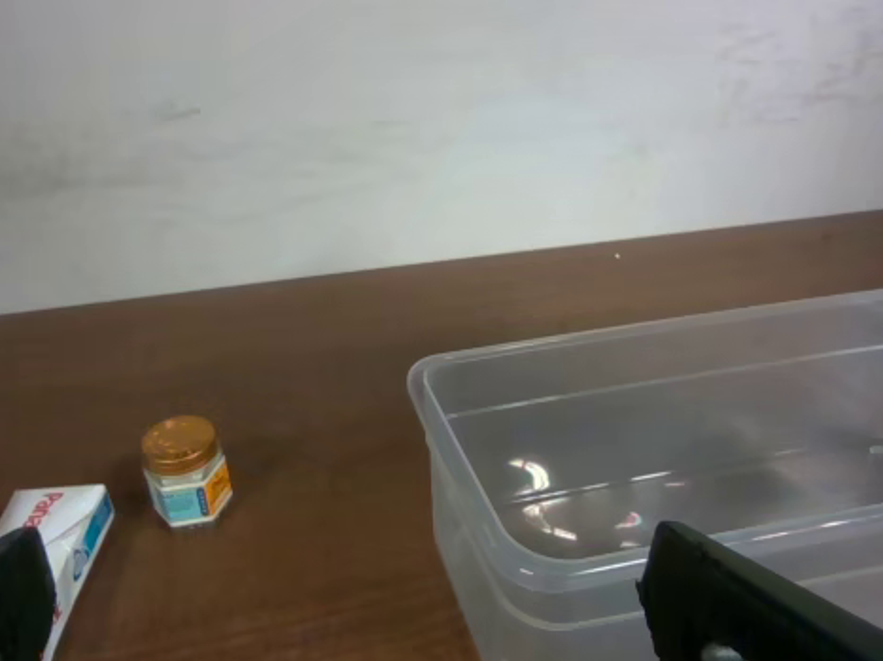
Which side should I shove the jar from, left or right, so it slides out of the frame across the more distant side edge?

left

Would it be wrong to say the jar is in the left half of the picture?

no

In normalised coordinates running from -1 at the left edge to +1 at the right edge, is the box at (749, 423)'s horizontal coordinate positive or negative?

positive

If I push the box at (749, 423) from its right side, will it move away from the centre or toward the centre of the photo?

toward the centre

